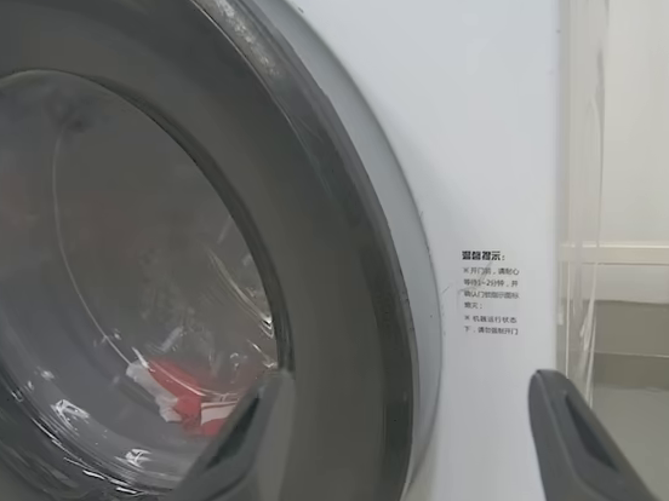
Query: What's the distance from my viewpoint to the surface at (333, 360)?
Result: 11.4 inches
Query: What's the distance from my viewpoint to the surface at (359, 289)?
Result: 10.5 inches
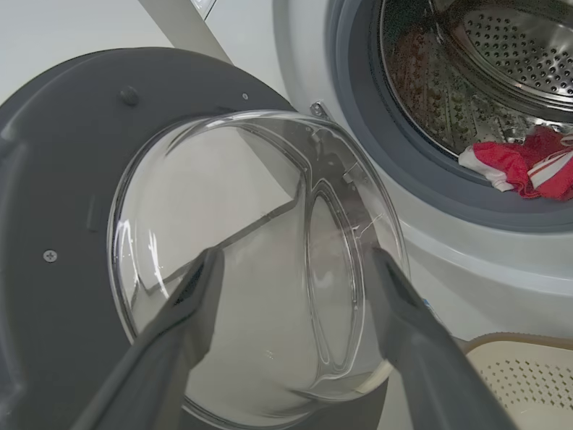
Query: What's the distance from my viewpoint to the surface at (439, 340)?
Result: 2.8 inches
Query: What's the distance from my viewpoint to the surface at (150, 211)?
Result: 9.1 inches
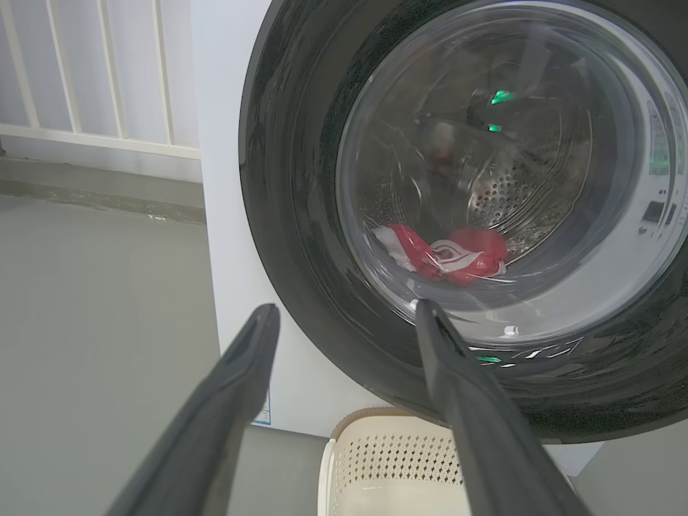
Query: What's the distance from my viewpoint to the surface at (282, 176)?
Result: 12.0 inches
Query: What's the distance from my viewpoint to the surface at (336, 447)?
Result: 16.4 inches
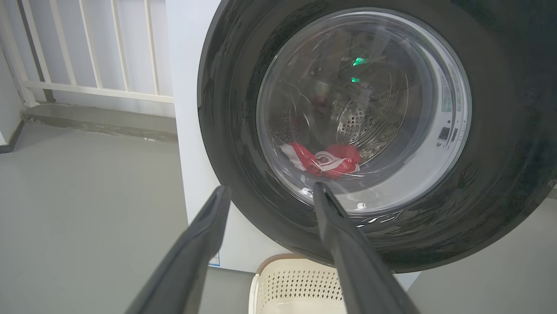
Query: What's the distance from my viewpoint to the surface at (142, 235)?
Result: 22.3 inches
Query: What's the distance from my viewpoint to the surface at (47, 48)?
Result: 36.1 inches
